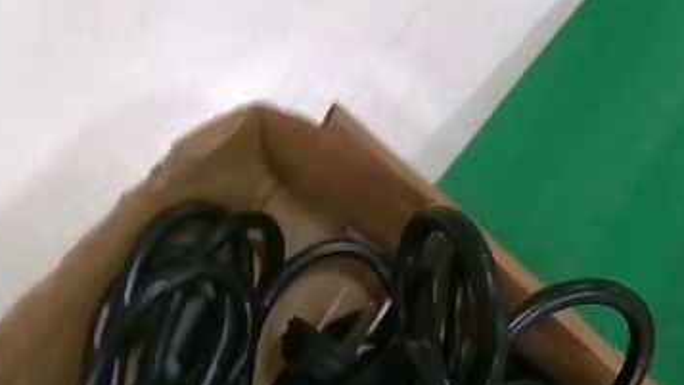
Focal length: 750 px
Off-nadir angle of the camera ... 19 deg
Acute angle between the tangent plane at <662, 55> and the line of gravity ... 86 deg
